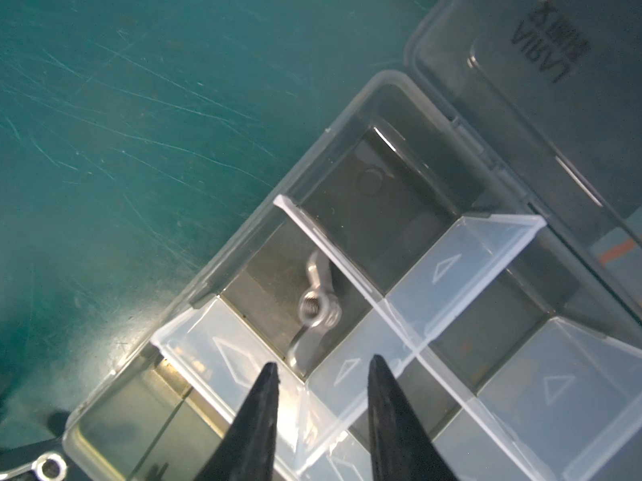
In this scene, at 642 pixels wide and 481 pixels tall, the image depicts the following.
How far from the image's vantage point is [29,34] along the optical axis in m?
0.14

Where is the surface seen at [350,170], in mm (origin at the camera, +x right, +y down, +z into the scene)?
(16, -36, 147)

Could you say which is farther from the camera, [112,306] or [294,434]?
[112,306]

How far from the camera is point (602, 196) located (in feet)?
0.36

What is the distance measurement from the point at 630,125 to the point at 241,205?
6.61 inches

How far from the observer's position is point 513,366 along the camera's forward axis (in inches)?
5.92

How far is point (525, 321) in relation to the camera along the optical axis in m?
0.15

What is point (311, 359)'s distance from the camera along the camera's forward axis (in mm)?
151

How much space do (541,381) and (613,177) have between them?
89mm

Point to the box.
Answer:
(218,266)

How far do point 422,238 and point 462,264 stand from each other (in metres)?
0.04

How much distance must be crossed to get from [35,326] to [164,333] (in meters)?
0.12

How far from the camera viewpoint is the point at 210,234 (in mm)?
152

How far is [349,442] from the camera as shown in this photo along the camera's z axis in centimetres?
15.1

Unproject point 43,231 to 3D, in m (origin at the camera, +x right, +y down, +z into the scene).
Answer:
(-0.162, -0.005, 0.151)

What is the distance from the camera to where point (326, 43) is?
14.6 cm

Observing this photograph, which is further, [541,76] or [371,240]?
[371,240]

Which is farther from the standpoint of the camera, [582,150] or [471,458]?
[471,458]
